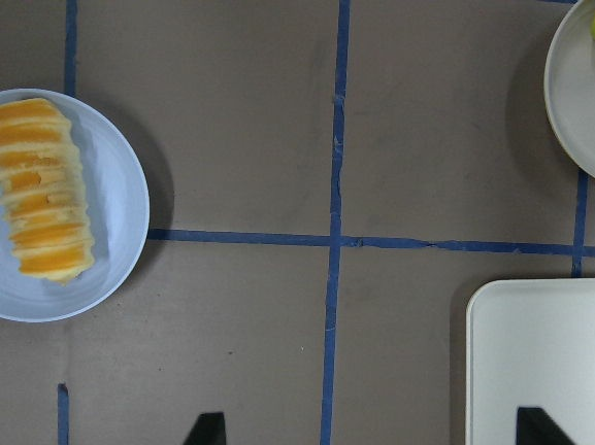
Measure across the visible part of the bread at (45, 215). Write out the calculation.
True span ≈ 15.4 cm
Opposite edges: (28, 99), (56, 281)
Span in pixels = √((56 - 28)² + (281 - 99)²) = 184 px
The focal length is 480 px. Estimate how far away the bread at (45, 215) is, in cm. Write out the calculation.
Depth = focal length · true span / span in pixels = 480 · 15.4 / 184 = 40.2 cm
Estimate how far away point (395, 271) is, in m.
0.461
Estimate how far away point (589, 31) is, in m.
0.445
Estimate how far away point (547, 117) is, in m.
0.458
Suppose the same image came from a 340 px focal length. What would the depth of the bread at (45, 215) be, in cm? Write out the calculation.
Depth = focal length · true span / span in pixels = 340 · 15.4 / 184 = 28.5 cm
